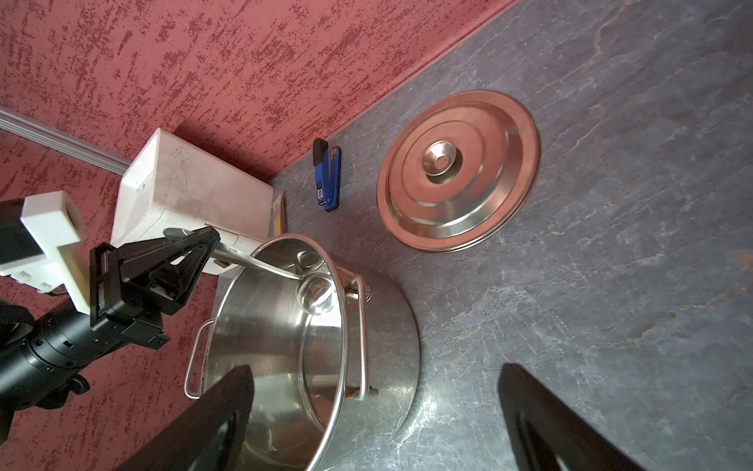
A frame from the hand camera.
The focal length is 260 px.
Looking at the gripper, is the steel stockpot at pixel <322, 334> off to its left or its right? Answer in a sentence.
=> To center on the steel stockpot at pixel <322, 334>, the arm must translate left.
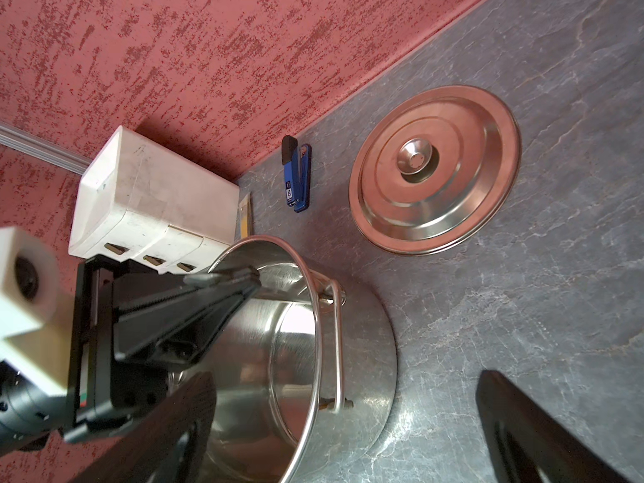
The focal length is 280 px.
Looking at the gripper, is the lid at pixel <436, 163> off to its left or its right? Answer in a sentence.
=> To center on the lid at pixel <436, 163>, the arm must translate right.
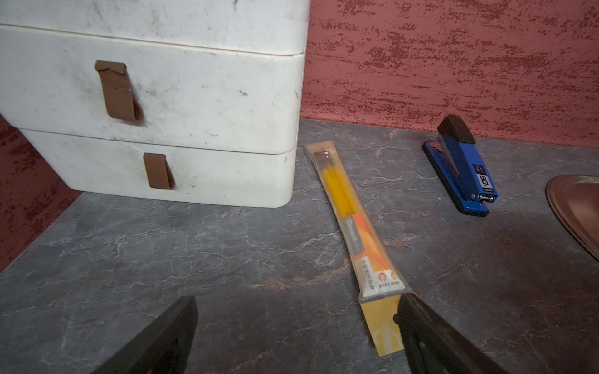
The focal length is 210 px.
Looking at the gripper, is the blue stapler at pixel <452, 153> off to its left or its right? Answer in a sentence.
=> To center on the blue stapler at pixel <452, 153>, the arm must translate right.
